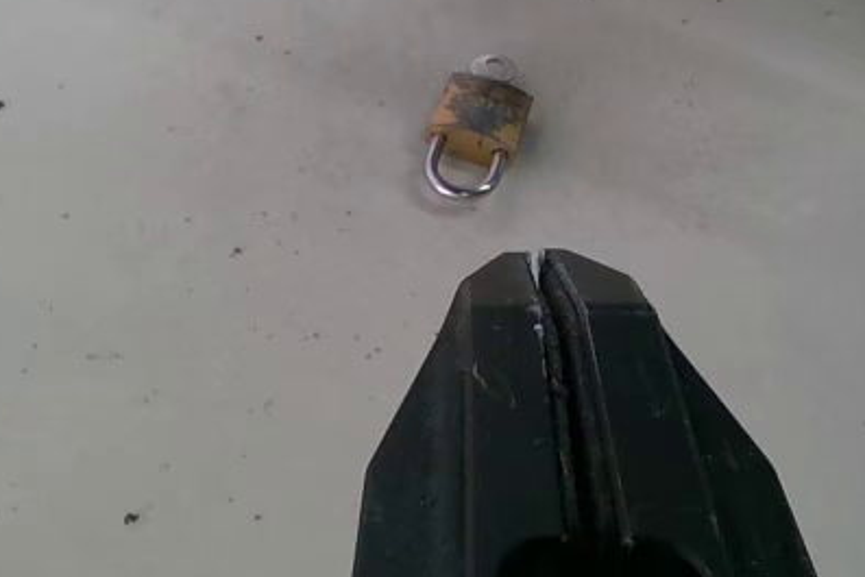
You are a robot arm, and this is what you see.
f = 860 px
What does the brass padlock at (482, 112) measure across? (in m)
0.02 meters.

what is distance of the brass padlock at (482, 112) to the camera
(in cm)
22 centimeters.

